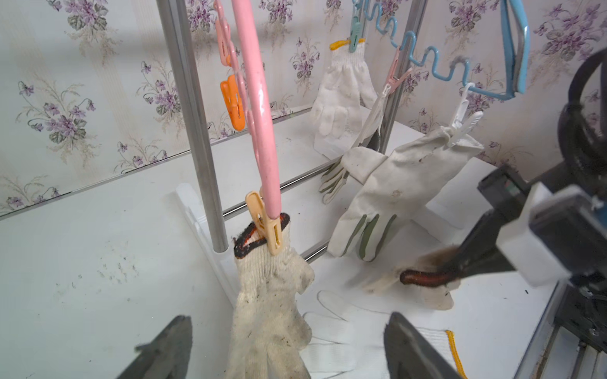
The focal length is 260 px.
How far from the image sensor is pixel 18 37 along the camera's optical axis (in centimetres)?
40.6

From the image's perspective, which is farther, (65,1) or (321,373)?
(65,1)

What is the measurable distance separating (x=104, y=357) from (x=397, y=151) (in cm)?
45.8

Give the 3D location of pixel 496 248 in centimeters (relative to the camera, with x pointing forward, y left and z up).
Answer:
(23.7, -16.6, -4.7)

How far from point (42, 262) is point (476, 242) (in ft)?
2.01

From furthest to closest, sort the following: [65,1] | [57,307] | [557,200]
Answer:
1. [65,1]
2. [57,307]
3. [557,200]

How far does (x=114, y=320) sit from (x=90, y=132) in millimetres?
394

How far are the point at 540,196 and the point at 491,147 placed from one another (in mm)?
691

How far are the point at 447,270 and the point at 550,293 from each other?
31.6 cm

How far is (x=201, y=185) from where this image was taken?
30.9cm

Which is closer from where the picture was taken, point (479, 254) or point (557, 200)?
point (557, 200)

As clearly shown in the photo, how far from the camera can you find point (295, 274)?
0.27 metres

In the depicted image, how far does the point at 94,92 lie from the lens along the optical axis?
1.688 feet

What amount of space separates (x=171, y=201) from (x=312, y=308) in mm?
351

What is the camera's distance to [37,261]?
1.354ft

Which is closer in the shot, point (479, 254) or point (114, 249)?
point (479, 254)

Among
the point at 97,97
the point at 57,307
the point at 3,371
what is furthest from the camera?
the point at 97,97

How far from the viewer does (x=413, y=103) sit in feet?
2.90

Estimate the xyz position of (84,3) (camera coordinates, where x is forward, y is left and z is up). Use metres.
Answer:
(0.444, 0.402, 0.320)

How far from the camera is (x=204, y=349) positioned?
13.53 inches

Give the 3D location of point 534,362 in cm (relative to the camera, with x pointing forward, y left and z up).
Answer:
(36.9, -30.3, -21.2)

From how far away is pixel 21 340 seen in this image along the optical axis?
33.1 cm

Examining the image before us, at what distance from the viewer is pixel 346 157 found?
42.3cm
